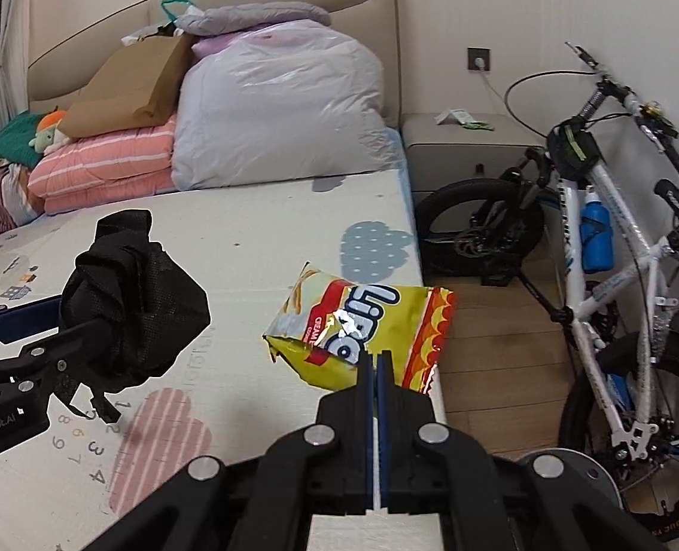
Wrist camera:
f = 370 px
Which is more close to camera, the surface at (x=665, y=225) or the surface at (x=121, y=92)? Reply in plain English.

The surface at (x=665, y=225).

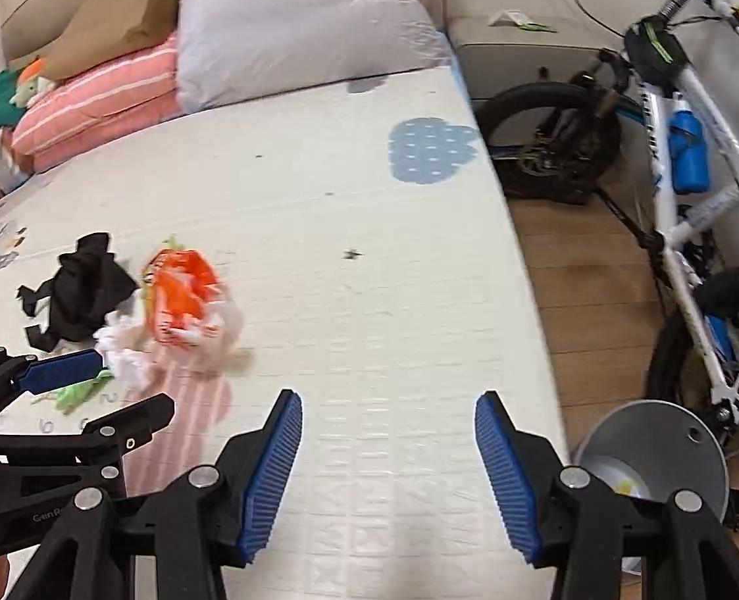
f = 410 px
Which is more close to camera, the surface at (x=601, y=235) or the surface at (x=433, y=268)? Reply in plain English.

The surface at (x=433, y=268).

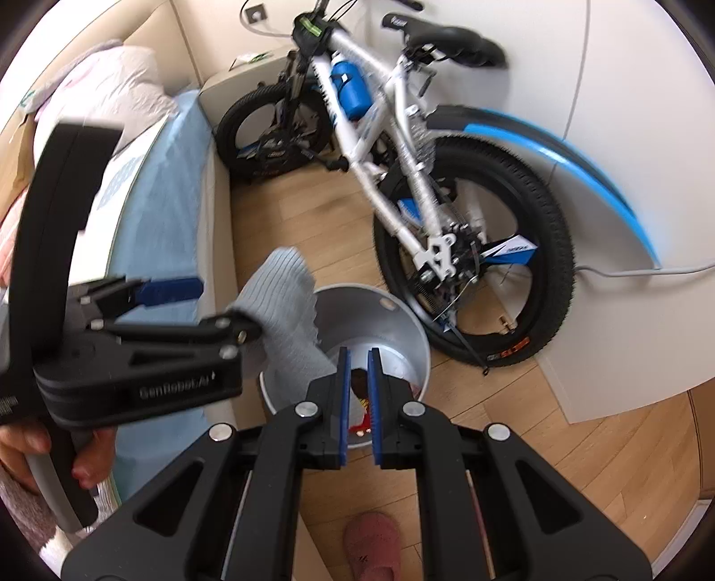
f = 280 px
Which is more close to camera, the surface at (x=339, y=439) or the surface at (x=540, y=124)? Reply in plain English.

The surface at (x=339, y=439).

